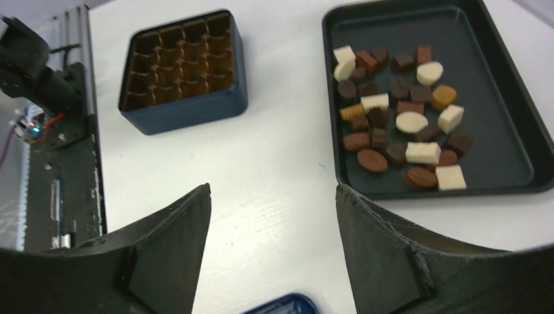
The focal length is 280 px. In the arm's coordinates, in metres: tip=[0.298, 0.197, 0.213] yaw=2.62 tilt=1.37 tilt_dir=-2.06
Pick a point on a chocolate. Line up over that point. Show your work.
Chocolate: pixel (372, 160)
Spot straight below the gripper: (301, 253)
Offset right in the picture ≈ 0.093 m
Offset up in the picture ≈ 0.104 m
Picture right, in the arm's axes = (cos(yaw), sin(yaw)) = (cos(2.62), sin(2.62)) = (-0.867, 0.498)
Picture up, in the arm's axes = (-sin(yaw), cos(yaw)) = (-0.498, -0.867)
Move = offset right × picture right + offset up × picture up = 0.093 × (-0.867, 0.498) + 0.104 × (-0.498, -0.867) = (-0.132, -0.044) m
Goal = tip + move = (0.298, 0.197) + (-0.132, -0.044) = (0.166, 0.153) m
Distance to move = √((-0.132)² + (-0.044)²) = 0.139 m
Already lined up (within 0.02 m)? 0.139 ≥ 0.02, so no
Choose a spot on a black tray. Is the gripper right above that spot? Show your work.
Black tray: pixel (506, 163)
Spot straight below the gripper: (301, 253)
Offset right in the picture ≈ 0.248 m
Offset up in the picture ≈ 0.095 m
Picture right, in the arm's axes = (cos(yaw), sin(yaw)) = (cos(2.62), sin(2.62)) = (-0.867, 0.498)
Picture up, in the arm's axes = (-sin(yaw), cos(yaw)) = (-0.498, -0.867)
Move = offset right × picture right + offset up × picture up = 0.248 × (-0.867, 0.498) + 0.095 × (-0.498, -0.867) = (-0.262, 0.041) m
Goal = tip + move = (0.298, 0.197) + (-0.262, 0.041) = (0.036, 0.238) m
Distance to move = √((-0.262)² + 0.041²) = 0.265 m
Lined up (within 0.02 m)? 0.265 ≥ 0.02, so no
